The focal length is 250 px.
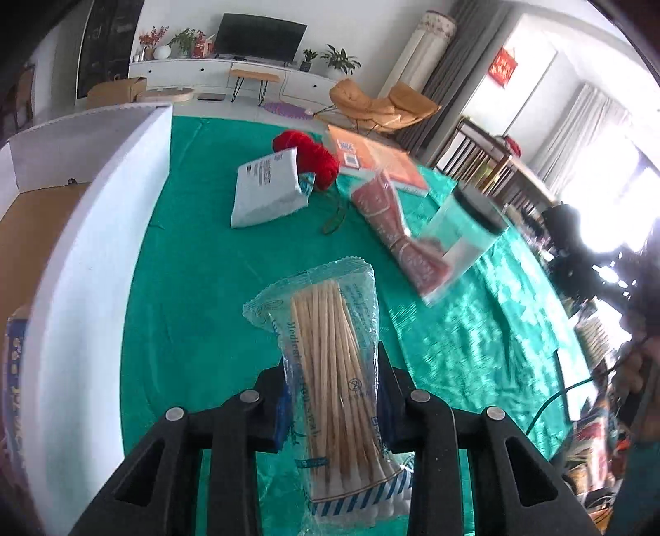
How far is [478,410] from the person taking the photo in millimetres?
220

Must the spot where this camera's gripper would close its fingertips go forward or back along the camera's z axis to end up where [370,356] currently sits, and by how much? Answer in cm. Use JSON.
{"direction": "back", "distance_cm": 3.8}

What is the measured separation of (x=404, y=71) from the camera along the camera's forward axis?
6.163 feet

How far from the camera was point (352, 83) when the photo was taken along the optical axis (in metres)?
1.651

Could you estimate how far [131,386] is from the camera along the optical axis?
0.125 m

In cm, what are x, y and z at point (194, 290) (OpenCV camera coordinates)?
(-11.6, 0.6, 19.0)

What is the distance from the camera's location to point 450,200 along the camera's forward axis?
26.7cm

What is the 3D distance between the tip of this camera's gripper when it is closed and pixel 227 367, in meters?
0.089

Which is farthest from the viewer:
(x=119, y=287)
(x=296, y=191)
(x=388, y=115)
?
(x=388, y=115)

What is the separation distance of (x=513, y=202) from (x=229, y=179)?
3.525 m

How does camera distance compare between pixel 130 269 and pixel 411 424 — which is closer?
pixel 411 424

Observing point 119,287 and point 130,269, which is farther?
point 130,269

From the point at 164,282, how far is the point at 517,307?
0.523 metres

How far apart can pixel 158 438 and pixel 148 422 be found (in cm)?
11.2

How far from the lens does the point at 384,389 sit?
8.2 cm

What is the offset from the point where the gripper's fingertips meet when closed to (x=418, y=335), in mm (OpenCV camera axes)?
(89, 20, 122)

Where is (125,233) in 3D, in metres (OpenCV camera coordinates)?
(-0.161, -0.038, 0.144)

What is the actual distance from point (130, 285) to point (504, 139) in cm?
278.5

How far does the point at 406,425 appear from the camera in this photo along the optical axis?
68mm

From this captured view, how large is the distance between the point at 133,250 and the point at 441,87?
2812 millimetres

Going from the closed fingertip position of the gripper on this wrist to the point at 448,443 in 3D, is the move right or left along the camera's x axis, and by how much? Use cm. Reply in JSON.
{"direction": "right", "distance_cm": 3.1}

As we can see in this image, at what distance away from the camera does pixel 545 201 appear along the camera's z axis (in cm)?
215.3

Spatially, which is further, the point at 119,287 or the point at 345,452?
the point at 119,287

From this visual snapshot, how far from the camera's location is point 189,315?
176mm

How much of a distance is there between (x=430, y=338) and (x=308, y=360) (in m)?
0.202

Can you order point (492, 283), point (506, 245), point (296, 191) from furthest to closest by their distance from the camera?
point (506, 245), point (492, 283), point (296, 191)

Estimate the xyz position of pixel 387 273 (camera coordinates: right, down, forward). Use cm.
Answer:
(6.2, -1.1, 29.0)
